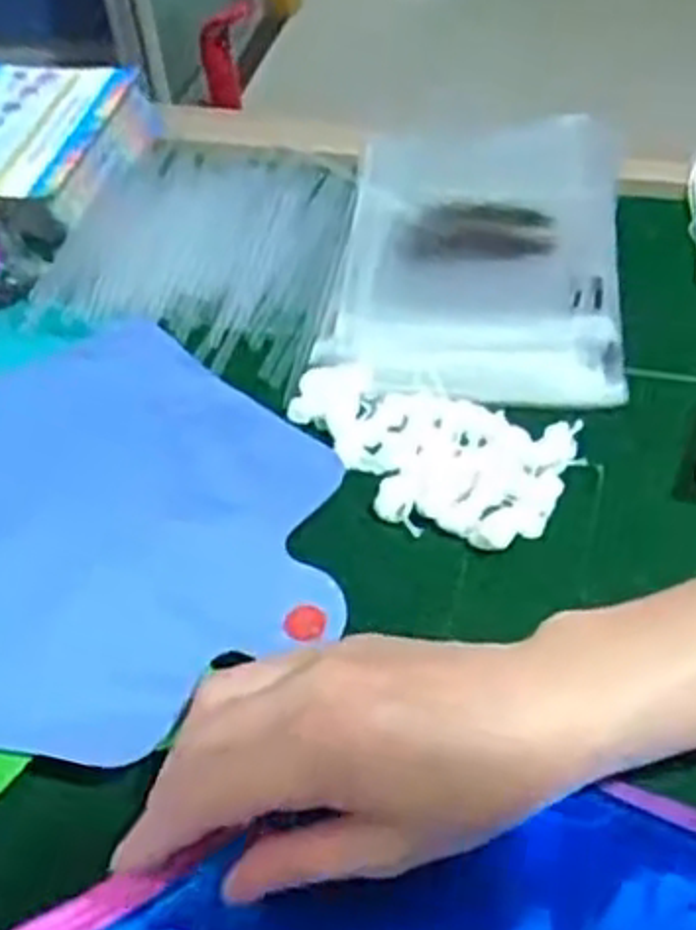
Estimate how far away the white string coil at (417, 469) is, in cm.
49.5
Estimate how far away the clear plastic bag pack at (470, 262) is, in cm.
59.0
